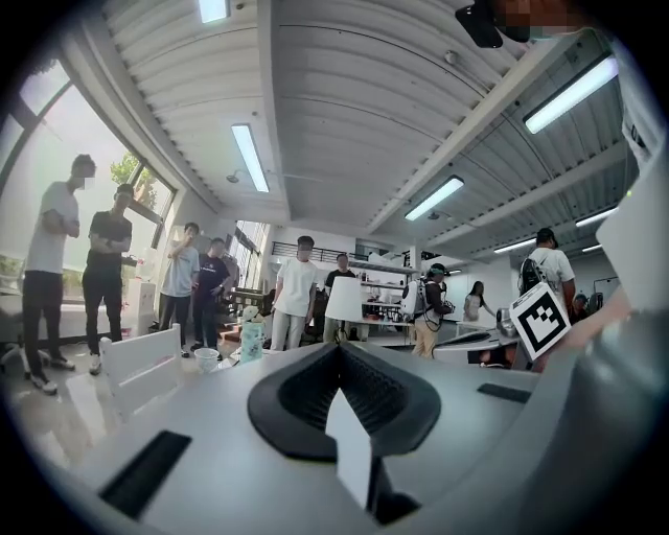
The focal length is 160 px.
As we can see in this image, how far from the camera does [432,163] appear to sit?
1.609 meters

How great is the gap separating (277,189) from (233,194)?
1.164 meters

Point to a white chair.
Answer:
(141, 359)

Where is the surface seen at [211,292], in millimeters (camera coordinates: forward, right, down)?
(1868, -1746, 373)

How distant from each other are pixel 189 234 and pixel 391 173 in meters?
2.906

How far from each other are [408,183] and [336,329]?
8.746ft

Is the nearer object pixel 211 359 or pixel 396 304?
pixel 211 359

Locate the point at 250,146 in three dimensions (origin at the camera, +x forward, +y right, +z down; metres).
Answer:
(1.389, -0.958, -1.325)

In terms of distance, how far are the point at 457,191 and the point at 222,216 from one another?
5.122m

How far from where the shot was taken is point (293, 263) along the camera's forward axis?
1.816 metres

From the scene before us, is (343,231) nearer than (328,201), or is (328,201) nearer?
(328,201)

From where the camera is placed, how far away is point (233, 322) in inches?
120.73

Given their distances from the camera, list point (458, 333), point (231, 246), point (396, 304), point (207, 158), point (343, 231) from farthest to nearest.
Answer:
1. point (231, 246)
2. point (343, 231)
3. point (396, 304)
4. point (458, 333)
5. point (207, 158)

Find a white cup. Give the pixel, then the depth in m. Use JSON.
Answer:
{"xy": [206, 359], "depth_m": 1.251}

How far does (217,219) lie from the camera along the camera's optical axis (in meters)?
3.547

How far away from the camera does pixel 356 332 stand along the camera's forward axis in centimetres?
323.7

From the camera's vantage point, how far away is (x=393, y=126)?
4.458 ft

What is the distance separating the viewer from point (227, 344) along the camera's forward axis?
2.298 meters

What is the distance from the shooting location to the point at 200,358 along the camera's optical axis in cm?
122.0

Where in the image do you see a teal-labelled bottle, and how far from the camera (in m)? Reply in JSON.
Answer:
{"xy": [252, 340], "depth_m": 0.467}
